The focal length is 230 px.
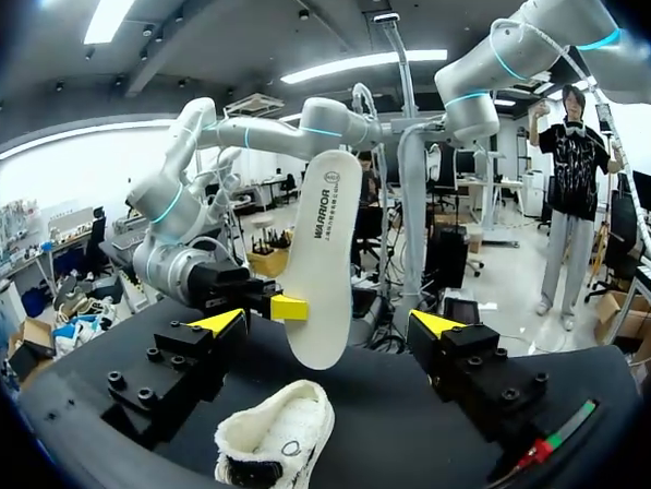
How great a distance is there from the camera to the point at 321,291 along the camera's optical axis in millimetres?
241

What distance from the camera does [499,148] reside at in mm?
4207

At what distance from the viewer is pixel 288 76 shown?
2909 mm

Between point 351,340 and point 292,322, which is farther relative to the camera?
point 351,340

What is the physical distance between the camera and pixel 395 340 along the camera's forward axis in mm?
1149

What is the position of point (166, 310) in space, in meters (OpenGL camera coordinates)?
(-0.425, -0.183, -0.493)

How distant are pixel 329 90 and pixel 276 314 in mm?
5411

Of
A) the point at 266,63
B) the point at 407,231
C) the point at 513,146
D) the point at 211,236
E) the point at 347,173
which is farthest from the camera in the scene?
the point at 513,146

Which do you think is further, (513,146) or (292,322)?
(513,146)

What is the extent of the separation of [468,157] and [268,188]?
17.046 ft

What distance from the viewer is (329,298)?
0.776 feet

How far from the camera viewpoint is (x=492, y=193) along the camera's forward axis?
2.677 metres

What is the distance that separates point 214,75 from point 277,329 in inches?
199.75

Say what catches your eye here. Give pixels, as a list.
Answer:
- shoe [277,439]

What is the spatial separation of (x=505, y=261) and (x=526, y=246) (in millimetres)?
735

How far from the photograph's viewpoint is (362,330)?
1.112 metres

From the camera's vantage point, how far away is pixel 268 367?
343 mm

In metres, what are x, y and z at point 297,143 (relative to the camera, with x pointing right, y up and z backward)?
(-0.075, 0.264, -0.562)
